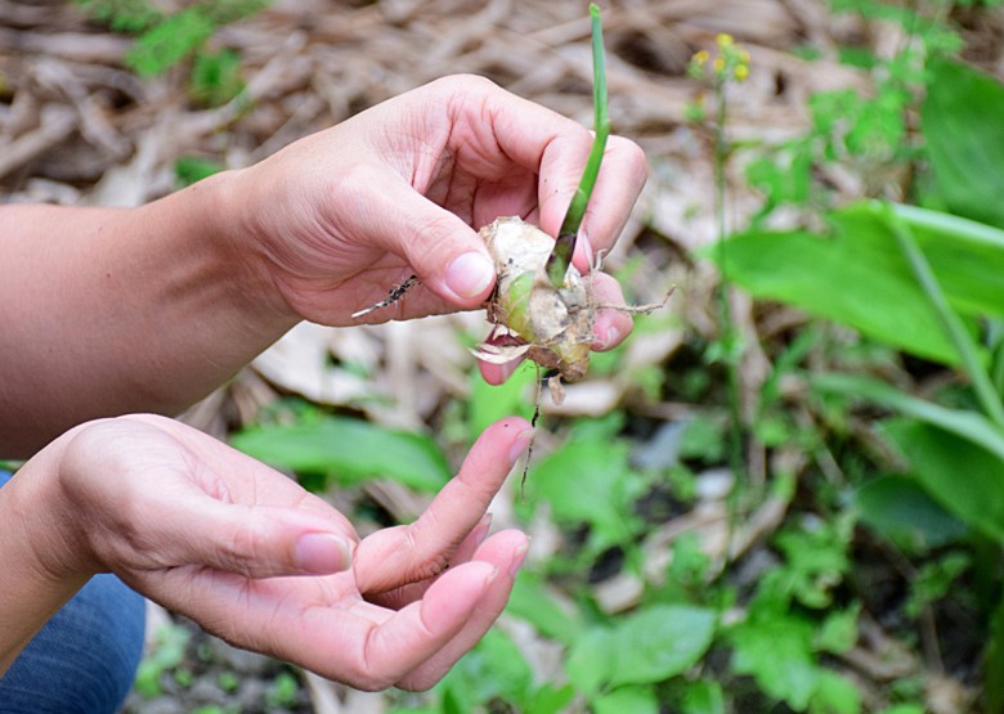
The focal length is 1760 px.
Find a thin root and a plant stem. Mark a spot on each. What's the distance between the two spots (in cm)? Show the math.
Thin root: at (637, 306), depth ~ 64.3 cm
Plant stem: at (722, 292), depth ~ 78.9 cm
Offset in the image plane ~ 5.0 cm
Depth offset = 78.9 - 64.3 = 14.6 cm
Distance = sqrt(offset in the image plane**2 + depth offset**2) = sqrt(5.0**2 + 14.6**2) = 15.4 cm
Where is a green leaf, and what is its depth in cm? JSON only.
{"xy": [349, 452], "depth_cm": 79.6}
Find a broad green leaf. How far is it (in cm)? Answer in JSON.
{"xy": [841, 284], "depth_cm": 85.2}
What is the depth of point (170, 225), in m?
0.663
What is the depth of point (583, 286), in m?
0.603
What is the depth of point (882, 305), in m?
0.855
